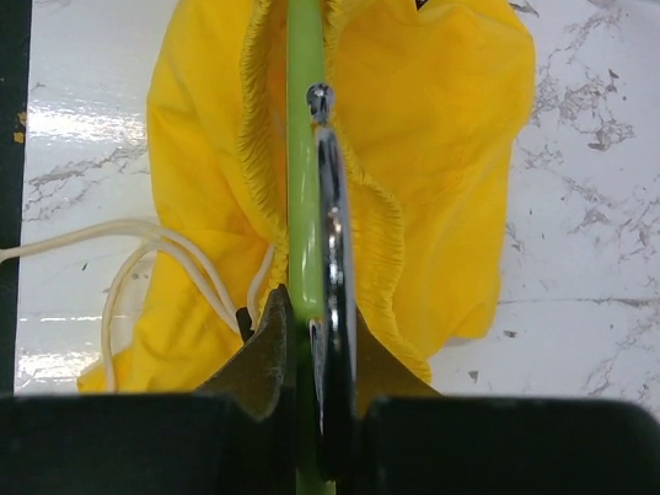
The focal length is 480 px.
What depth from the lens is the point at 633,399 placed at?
43.0 cm

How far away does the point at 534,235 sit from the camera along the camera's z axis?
15.41 inches

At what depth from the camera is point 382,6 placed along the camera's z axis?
0.960ft

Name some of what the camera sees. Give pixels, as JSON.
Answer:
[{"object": "hanger", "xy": [301, 128]}]

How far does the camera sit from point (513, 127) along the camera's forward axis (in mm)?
325

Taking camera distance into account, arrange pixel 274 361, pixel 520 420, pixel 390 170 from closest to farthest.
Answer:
pixel 520 420, pixel 274 361, pixel 390 170

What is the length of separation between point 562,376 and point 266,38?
36.4 centimetres

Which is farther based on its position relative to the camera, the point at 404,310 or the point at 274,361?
the point at 404,310

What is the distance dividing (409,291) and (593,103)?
0.28m

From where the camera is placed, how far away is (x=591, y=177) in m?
0.42

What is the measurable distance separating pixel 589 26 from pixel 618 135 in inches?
3.98

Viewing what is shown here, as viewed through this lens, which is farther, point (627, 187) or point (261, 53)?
point (627, 187)

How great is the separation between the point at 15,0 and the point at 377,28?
0.686 feet

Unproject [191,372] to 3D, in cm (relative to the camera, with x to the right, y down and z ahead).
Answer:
(-7.0, 6.3, 24.3)

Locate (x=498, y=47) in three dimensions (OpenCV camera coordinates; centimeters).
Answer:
(11.3, -13.4, 31.8)

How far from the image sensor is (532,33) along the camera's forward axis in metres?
0.40

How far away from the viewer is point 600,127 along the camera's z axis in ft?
1.39

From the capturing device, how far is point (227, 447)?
0.04 m
